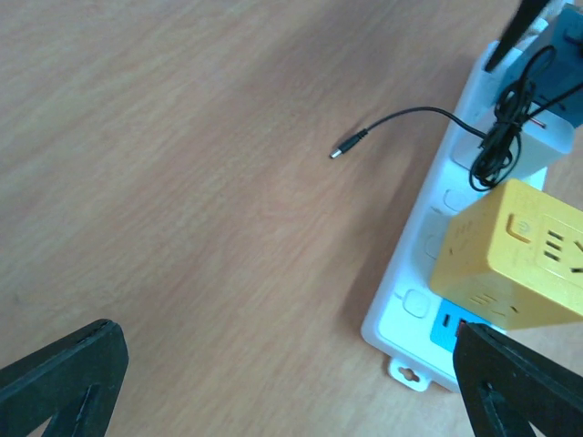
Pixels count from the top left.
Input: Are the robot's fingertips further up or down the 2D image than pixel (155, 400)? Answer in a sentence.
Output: In the 2D image, the robot's fingertips appear further up.
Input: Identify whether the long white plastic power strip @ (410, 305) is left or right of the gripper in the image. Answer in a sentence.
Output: The answer is right.
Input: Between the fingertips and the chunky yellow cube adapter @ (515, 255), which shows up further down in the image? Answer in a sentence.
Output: The fingertips are further down in the image.
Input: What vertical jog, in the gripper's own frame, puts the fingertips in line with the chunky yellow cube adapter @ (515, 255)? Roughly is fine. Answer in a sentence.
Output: For the arm to point straight at the chunky yellow cube adapter @ (515, 255), its up/down shift in the tool frame is 2 cm down.
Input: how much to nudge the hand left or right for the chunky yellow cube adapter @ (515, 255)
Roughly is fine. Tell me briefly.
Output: Approximately 11 cm to the right.
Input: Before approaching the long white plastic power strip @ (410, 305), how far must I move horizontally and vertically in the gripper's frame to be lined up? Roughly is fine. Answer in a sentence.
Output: You'd move 7 cm to the right and 7 cm down.
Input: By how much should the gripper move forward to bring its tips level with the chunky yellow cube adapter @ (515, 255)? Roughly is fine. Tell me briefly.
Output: The chunky yellow cube adapter @ (515, 255): 8 cm.
